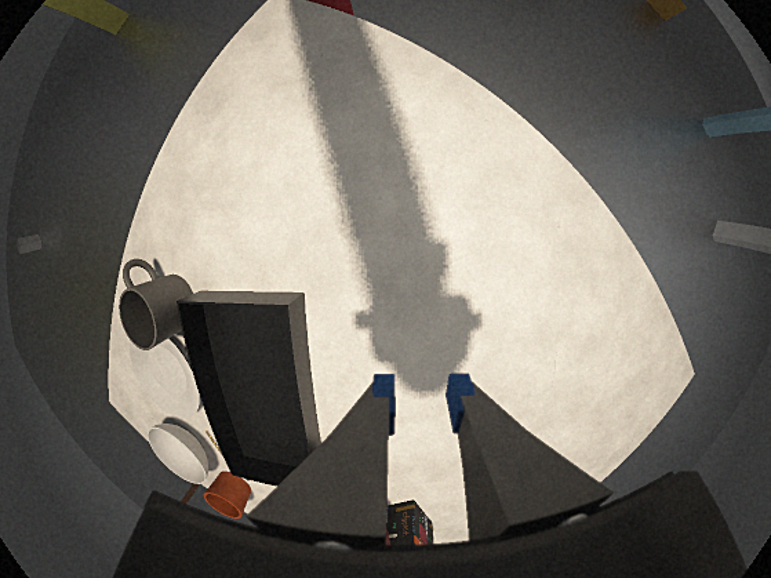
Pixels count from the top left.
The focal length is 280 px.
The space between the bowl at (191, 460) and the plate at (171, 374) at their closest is 2.0cm.
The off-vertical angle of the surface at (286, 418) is 90 deg.
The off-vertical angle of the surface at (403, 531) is 0 deg.
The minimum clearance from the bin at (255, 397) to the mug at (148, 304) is 1.2cm.
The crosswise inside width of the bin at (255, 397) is 14.0cm.
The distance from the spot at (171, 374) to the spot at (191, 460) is 20.1cm.
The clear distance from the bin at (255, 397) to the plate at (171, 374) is 3.0cm.
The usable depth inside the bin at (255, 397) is 4.5cm.
